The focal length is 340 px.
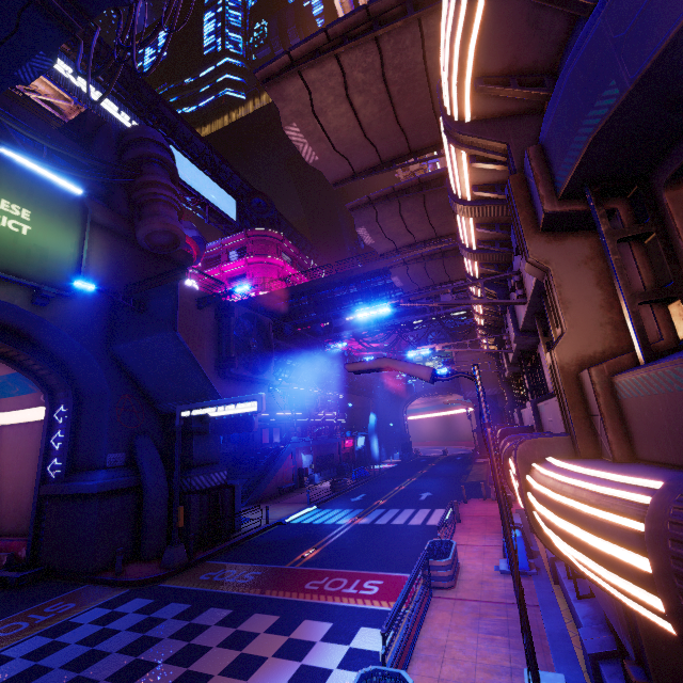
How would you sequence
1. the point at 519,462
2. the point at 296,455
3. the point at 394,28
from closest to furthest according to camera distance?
the point at 519,462
the point at 394,28
the point at 296,455

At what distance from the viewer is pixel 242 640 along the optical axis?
9539 mm

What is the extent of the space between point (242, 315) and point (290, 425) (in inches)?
1231

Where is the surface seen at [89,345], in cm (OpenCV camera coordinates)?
(-1293, 19, 1750)

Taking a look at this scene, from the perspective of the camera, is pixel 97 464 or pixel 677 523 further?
pixel 97 464

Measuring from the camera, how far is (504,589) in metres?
10.7

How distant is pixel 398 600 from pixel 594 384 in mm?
7680

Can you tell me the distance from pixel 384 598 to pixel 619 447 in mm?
11468

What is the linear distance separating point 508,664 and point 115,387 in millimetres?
19711

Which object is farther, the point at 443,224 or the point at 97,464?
the point at 97,464

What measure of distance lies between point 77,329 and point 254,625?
51.3 feet

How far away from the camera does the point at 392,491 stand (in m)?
30.5

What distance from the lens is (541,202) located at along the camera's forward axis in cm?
327

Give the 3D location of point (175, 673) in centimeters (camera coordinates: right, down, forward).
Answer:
(-408, 817, 839)

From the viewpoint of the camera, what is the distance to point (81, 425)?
18406 millimetres

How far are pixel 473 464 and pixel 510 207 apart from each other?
152 feet

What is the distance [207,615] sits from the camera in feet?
36.7

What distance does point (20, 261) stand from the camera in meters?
14.9

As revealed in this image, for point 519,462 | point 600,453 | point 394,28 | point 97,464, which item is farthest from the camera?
point 97,464

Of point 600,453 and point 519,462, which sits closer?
point 600,453

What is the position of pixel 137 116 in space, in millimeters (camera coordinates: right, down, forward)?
(-24349, -26765, 40688)

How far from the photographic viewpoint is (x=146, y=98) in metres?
41.6

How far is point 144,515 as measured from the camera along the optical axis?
17.2m
